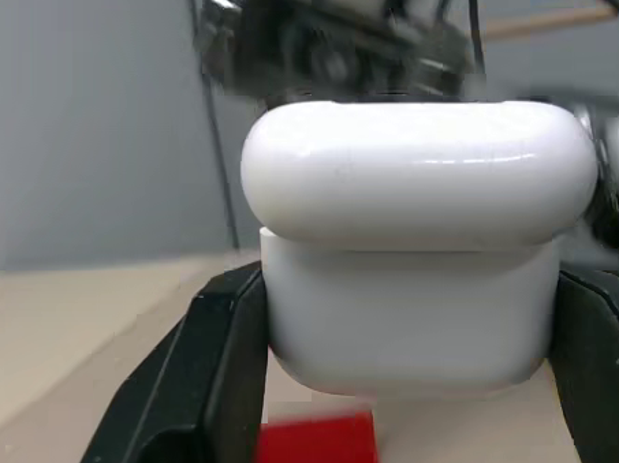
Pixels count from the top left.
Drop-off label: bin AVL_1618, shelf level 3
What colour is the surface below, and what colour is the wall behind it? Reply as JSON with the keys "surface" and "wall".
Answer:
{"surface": "beige", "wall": "grey"}
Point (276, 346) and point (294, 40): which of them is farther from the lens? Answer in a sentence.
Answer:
Point (294, 40) is the more distant one.
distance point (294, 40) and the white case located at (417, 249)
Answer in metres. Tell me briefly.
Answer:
Roughly 0.111 m in a straight line.
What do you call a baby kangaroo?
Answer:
A joey
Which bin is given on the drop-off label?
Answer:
Bin AVL_1618
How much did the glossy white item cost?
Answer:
Can't tell from the photo.
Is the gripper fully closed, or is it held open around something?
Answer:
It is held partly open, with its fingers on either side of a white object.
